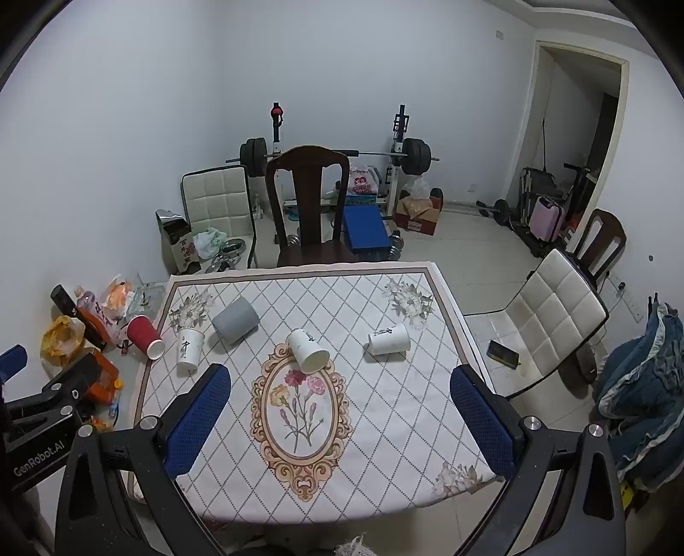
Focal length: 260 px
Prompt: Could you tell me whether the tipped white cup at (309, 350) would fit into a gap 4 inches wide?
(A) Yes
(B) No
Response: (A) Yes

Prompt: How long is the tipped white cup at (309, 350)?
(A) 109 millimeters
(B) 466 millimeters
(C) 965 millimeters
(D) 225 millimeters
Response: (A) 109 millimeters

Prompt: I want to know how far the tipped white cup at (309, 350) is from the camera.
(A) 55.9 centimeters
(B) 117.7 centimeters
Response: (A) 55.9 centimeters

